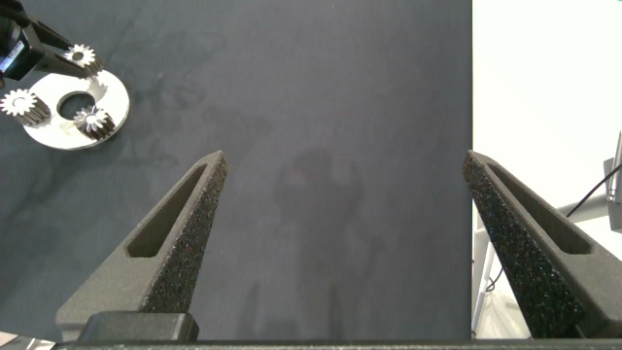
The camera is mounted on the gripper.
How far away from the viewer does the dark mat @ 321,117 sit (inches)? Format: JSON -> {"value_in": 20.4}
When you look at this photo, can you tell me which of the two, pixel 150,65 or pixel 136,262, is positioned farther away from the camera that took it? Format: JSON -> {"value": "pixel 150,65"}
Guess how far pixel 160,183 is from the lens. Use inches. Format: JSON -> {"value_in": 17.5}
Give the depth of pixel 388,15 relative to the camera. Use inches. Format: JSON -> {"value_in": 24.5}
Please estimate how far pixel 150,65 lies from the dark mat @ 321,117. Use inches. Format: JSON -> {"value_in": 11.5}
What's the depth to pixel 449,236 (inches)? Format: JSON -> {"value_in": 18.6}
